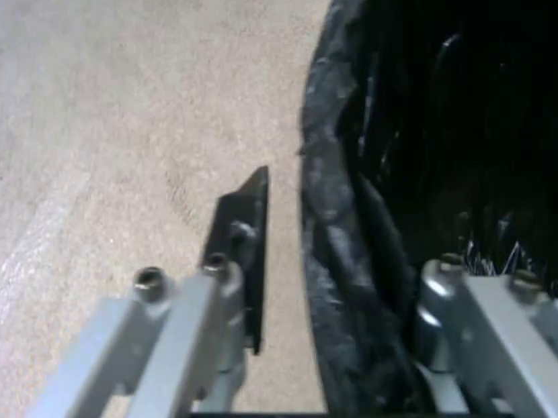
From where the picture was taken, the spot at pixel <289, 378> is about 0.289 m away.
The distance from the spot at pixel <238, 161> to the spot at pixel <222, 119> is 0.050 m.
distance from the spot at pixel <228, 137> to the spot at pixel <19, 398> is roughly 0.287 m
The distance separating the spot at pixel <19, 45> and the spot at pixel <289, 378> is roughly 0.541 m.
